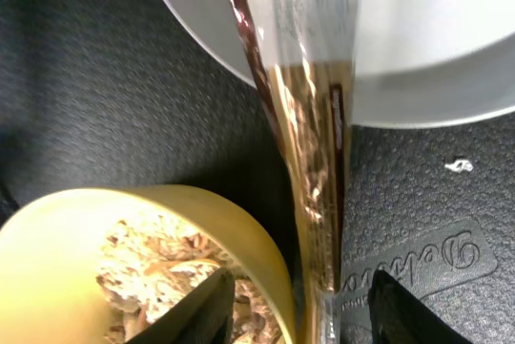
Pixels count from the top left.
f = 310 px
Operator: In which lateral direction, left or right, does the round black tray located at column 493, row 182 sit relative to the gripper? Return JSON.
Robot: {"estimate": "right"}
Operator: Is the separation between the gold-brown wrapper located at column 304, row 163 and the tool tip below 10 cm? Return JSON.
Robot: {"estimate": true}
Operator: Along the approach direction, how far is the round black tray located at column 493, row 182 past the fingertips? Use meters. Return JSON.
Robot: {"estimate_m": 0.033}
